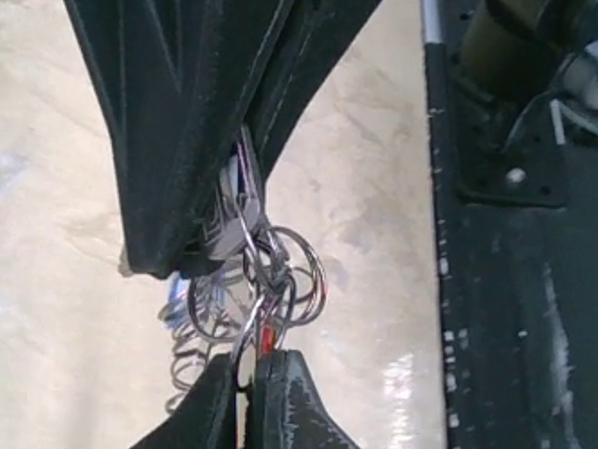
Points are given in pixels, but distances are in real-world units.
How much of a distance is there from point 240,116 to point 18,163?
0.331 meters

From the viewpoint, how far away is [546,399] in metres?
0.403

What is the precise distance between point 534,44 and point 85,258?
0.909ft

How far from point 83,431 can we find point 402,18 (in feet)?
1.150

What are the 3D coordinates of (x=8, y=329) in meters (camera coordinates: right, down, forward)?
(-0.144, 0.052, 0.381)

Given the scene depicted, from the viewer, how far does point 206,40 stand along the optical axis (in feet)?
0.412

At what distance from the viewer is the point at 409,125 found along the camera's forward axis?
0.495 metres

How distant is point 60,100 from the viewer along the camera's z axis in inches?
18.13

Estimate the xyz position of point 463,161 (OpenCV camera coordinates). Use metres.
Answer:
(0.100, -0.038, 0.471)

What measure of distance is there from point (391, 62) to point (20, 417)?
1.050ft

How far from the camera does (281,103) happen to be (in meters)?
0.138

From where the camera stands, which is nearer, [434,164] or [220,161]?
[220,161]

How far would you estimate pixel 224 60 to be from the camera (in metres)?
0.127

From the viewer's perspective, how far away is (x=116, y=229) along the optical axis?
1.382ft

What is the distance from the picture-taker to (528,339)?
16.54 inches

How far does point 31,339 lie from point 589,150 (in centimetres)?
35.7

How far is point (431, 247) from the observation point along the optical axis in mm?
448

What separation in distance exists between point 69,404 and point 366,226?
0.621ft

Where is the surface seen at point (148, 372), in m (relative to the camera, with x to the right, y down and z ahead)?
(-0.074, 0.073, 0.381)

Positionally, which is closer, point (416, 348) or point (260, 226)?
point (260, 226)

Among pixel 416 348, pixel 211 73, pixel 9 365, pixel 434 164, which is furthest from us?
pixel 434 164

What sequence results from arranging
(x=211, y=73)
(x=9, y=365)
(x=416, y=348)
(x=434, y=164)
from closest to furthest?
(x=211, y=73), (x=9, y=365), (x=416, y=348), (x=434, y=164)
